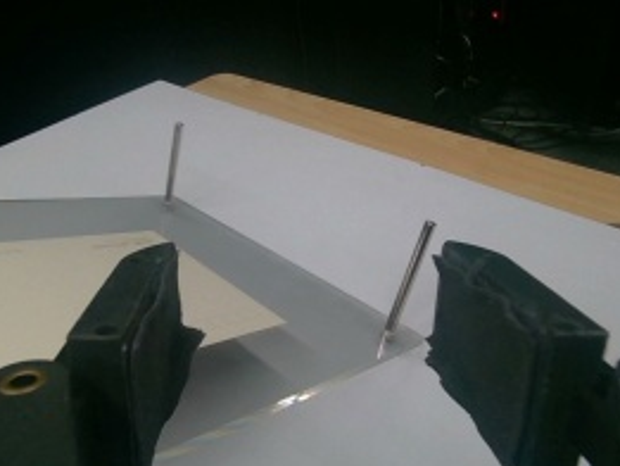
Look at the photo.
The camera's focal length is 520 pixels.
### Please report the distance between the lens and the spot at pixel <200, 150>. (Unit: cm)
49.3 cm.

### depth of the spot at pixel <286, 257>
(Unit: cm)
35.7 cm.

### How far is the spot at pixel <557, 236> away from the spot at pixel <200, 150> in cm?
31.2 cm.

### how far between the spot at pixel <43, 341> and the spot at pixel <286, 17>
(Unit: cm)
140.7 cm.

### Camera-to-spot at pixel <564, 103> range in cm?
181.6 cm.

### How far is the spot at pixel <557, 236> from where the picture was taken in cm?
35.8 cm.

